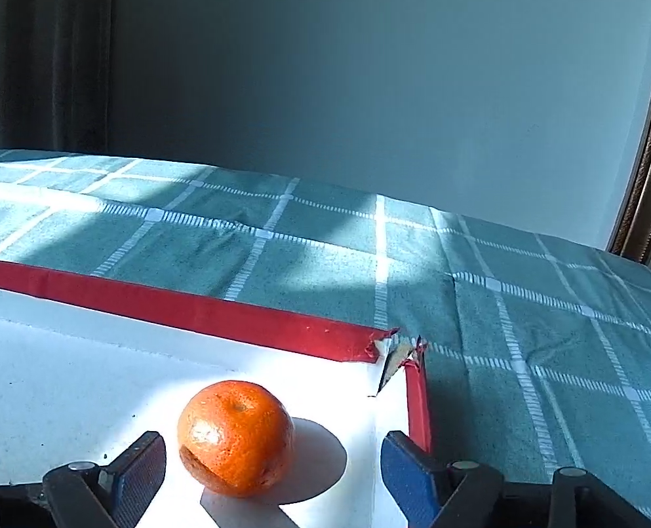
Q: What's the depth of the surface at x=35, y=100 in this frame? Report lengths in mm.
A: 988 mm.
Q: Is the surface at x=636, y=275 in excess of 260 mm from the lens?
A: Yes.
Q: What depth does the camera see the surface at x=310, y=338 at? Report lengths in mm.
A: 224 mm.
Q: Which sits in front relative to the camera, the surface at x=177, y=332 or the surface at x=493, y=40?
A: The surface at x=177, y=332.
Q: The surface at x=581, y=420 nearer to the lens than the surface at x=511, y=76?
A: Yes.
